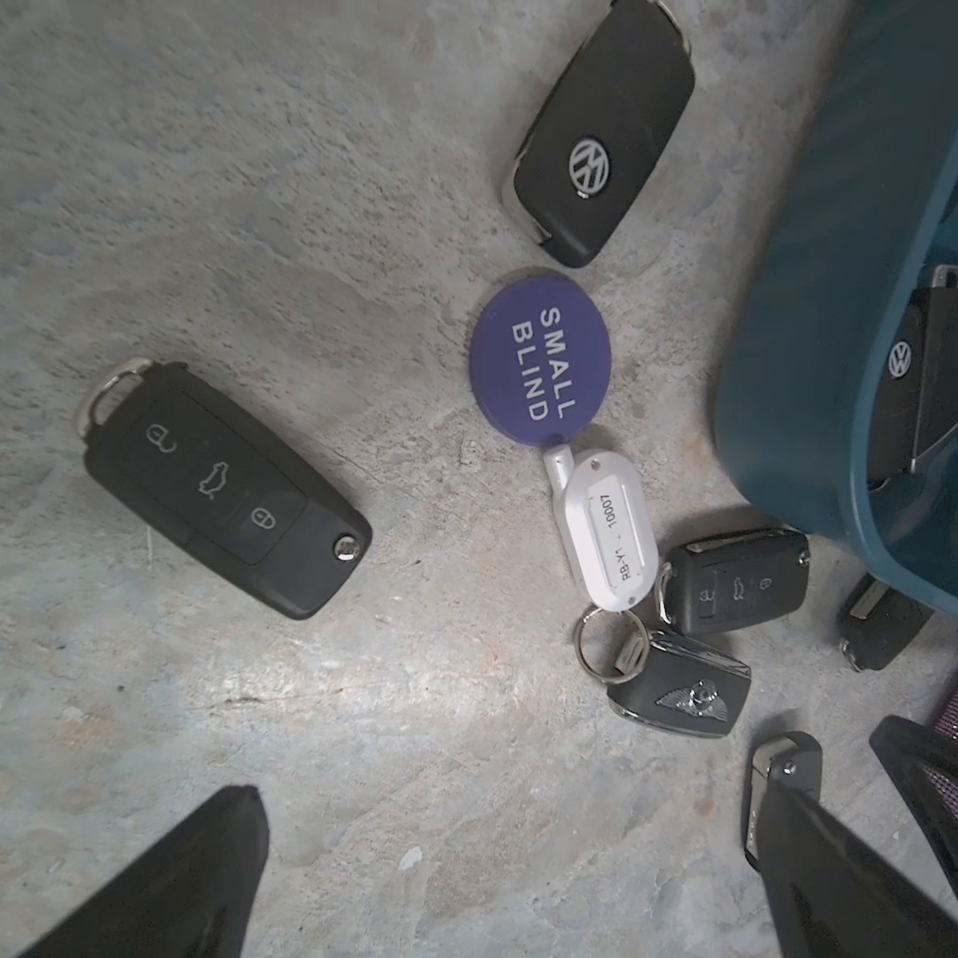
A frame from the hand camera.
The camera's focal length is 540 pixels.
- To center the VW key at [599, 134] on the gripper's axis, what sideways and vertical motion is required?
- The alignment correction needed for the VW key at [599, 134] in the tool frame is 2.3 centimetres to the right and 10.5 centimetres up.
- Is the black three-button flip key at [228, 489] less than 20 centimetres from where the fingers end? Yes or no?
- Yes.
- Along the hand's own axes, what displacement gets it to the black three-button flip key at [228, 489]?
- The gripper should go 6.6 centimetres to the left, 3.4 centimetres up and 5.0 centimetres forward.
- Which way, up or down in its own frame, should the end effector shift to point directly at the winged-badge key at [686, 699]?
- To aim directly at the winged-badge key at [686, 699], the end effector must shift, in its own frame, down.
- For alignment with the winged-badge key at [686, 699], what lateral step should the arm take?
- Should be 6.3 centimetres to the right.
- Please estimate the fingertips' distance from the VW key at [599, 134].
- 15.1 centimetres, roughly.
